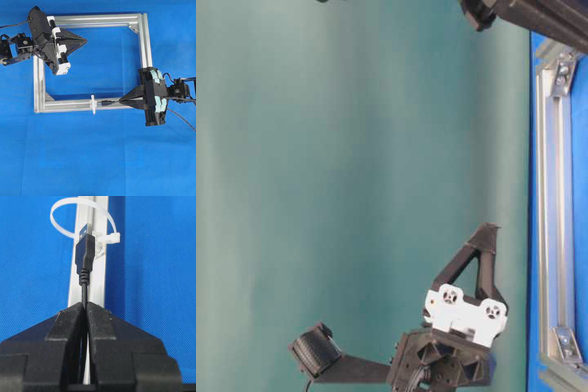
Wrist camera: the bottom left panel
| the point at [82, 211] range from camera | 250 mm |
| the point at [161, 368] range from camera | 79 mm |
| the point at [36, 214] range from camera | 275 mm |
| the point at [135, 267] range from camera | 263 mm |
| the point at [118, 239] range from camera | 226 mm |
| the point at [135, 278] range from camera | 258 mm |
